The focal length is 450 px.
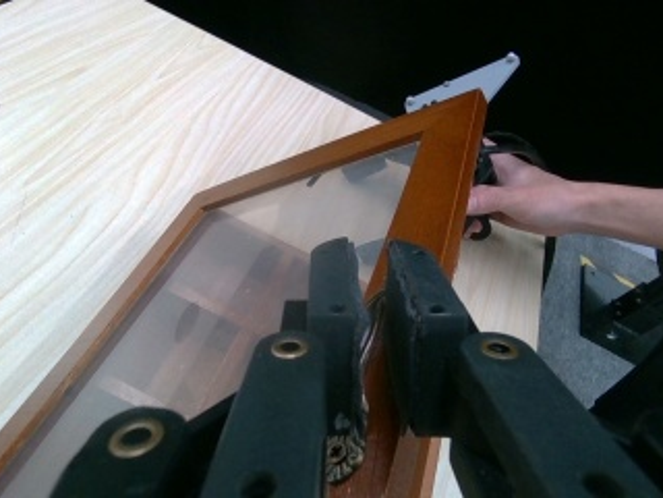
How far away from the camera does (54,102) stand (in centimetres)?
39.3

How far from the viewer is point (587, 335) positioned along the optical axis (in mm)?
1418

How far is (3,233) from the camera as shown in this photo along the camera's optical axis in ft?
1.010

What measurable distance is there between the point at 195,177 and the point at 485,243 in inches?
11.48

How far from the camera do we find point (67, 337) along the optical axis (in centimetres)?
28.2

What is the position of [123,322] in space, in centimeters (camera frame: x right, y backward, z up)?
(-12.1, -25.7, -4.3)

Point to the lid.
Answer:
(301, 208)

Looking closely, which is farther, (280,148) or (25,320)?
(280,148)

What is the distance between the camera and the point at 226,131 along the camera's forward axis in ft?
1.446

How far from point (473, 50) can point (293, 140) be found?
0.283 m

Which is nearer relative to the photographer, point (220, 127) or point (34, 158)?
point (34, 158)

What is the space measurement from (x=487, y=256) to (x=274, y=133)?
0.250m

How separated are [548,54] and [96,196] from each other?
1.740 ft

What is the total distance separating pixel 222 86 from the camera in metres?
0.482

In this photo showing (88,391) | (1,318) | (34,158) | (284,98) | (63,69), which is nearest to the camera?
(88,391)

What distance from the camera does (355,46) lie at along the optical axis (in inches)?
24.49

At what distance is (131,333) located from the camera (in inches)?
9.81

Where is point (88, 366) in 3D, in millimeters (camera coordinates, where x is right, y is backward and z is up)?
(-132, -241, -64)
